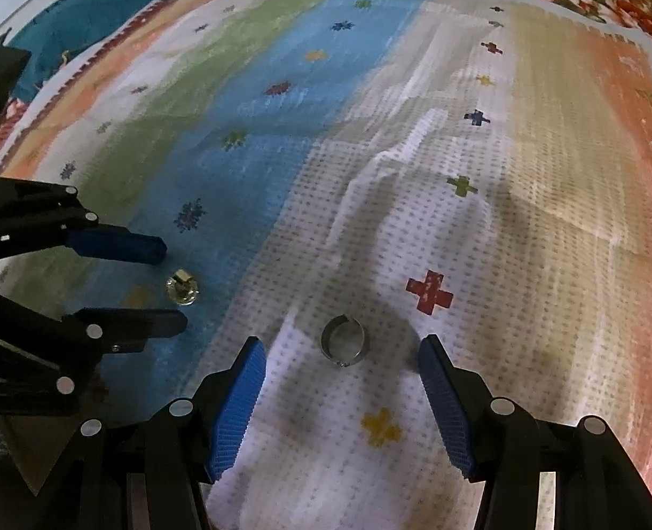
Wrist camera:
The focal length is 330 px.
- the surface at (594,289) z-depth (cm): 11.4
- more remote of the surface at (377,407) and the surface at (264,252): surface at (264,252)
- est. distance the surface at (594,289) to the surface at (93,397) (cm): 26.1
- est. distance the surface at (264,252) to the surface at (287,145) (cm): 7.1
